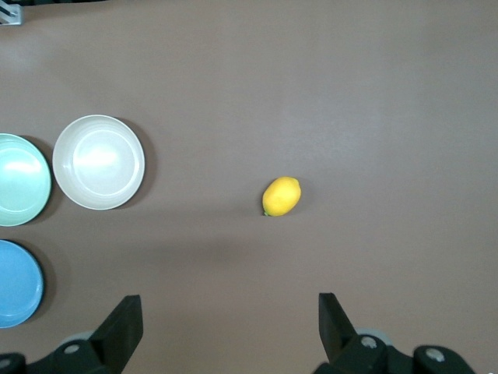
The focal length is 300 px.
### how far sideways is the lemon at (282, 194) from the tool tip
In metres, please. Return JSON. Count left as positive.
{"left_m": -0.075}

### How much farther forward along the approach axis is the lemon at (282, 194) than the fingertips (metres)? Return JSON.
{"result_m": 0.410}

